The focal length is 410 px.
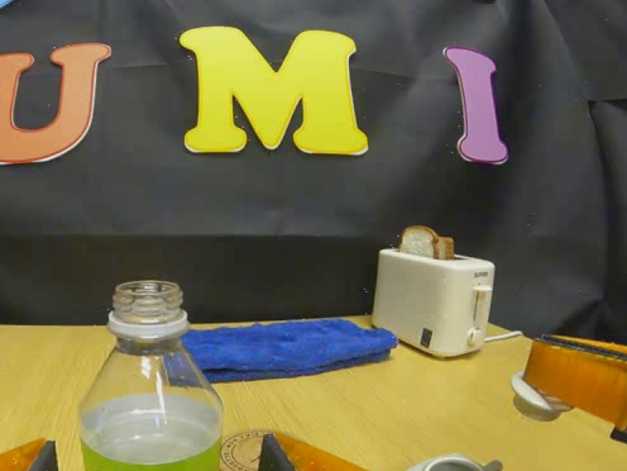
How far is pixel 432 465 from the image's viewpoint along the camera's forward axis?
0.643ft

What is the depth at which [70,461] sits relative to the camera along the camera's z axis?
0.698 ft

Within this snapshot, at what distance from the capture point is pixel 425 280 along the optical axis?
23.39 inches

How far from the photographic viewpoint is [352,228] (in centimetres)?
71.5

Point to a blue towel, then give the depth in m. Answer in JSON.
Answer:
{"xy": [286, 346], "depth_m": 0.499}

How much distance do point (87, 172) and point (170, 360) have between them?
564mm

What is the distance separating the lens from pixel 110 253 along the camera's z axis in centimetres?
58.1

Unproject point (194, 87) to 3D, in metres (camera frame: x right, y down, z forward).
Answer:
(-0.181, -0.290, 0.631)

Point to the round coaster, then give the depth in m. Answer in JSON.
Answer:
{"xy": [244, 456], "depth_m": 0.268}

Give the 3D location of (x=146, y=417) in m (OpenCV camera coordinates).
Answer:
(-0.050, 0.067, 0.110)

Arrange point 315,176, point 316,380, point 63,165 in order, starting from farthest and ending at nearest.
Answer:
point 315,176 > point 63,165 > point 316,380

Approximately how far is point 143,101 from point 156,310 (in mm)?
600

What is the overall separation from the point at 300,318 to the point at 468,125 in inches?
23.03

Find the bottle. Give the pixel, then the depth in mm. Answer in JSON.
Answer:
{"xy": [152, 438], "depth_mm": 107}

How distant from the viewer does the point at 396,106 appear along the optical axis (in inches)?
29.89

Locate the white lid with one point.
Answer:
[532, 399]

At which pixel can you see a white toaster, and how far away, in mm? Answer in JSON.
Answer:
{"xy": [435, 299], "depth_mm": 569}

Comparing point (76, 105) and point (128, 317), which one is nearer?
point (128, 317)

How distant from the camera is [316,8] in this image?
70.6 cm

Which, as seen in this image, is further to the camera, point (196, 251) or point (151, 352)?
point (196, 251)

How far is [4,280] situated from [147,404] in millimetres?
610

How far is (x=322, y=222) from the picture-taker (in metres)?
0.69
